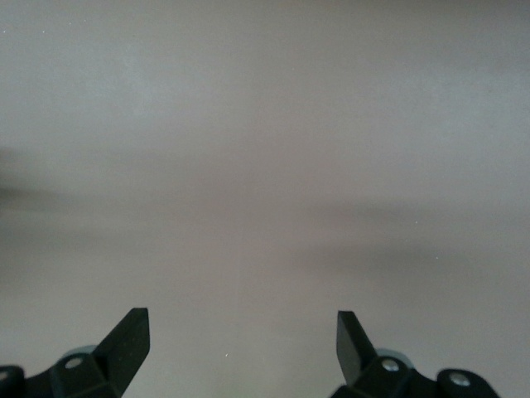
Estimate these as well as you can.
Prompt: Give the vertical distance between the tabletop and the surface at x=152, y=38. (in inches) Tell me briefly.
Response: Its height is 0.0 in.

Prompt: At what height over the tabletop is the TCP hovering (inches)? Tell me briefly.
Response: I'd estimate 15.2 in.

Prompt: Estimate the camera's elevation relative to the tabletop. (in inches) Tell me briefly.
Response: It's 21.0 in up.

